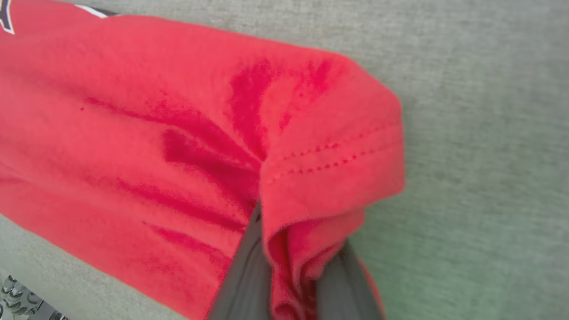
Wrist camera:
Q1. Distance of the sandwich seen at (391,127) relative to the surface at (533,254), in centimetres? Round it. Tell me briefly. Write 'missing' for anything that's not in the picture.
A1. missing

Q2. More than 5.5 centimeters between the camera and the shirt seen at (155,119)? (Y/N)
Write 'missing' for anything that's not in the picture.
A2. Y

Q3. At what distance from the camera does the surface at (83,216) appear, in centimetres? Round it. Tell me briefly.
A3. Along the camera's viewing axis, the surface at (83,216) is 16 centimeters out.

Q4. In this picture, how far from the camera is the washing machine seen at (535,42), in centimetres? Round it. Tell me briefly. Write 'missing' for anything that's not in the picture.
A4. missing

